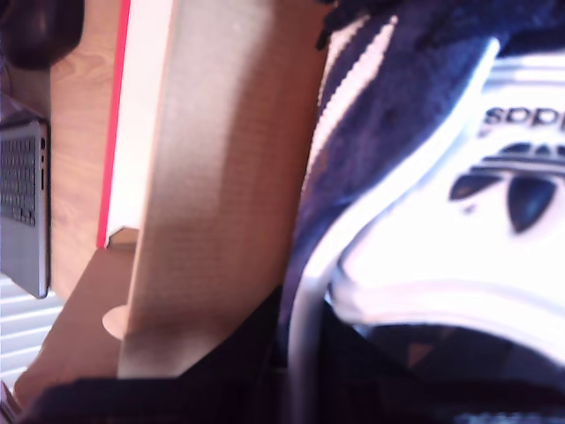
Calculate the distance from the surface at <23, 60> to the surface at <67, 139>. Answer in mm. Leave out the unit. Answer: 118
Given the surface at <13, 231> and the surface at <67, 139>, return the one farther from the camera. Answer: surface at <13, 231>
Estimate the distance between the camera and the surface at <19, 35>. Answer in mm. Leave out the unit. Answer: 461
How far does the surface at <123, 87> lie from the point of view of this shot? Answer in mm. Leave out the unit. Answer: 319
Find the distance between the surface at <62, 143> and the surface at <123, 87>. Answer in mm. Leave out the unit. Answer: 226
